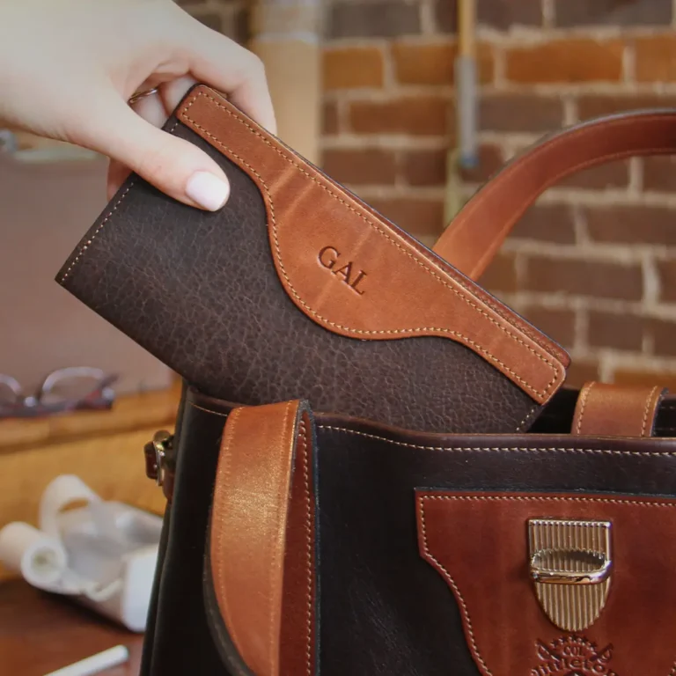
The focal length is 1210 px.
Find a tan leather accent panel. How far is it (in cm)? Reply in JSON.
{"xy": [368, 260], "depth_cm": 50.5}
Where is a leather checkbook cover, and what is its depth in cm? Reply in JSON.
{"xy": [307, 293], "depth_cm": 50.3}
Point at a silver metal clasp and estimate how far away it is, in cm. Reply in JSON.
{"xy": [570, 569], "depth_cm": 45.7}
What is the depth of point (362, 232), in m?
0.51
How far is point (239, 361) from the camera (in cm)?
50.5
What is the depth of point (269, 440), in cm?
46.0
